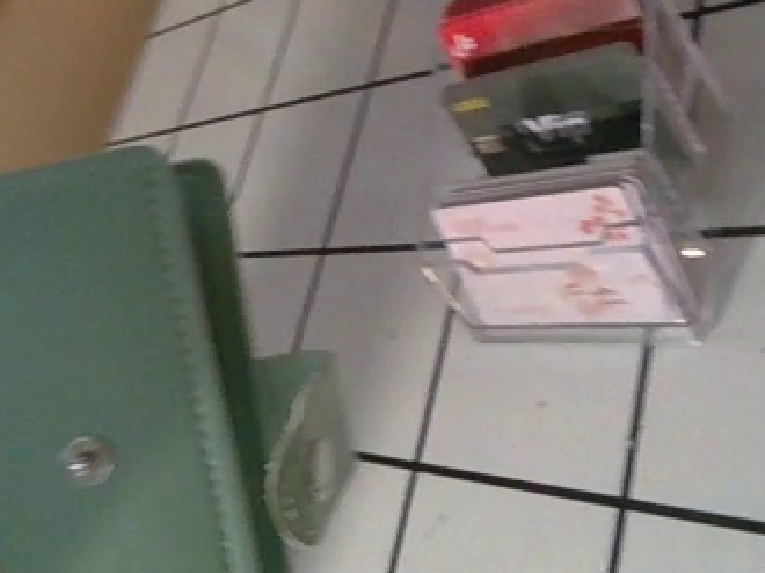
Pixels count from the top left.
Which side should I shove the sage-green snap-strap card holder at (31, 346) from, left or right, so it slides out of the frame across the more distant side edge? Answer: left
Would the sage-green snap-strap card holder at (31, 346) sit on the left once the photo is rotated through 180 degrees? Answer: no
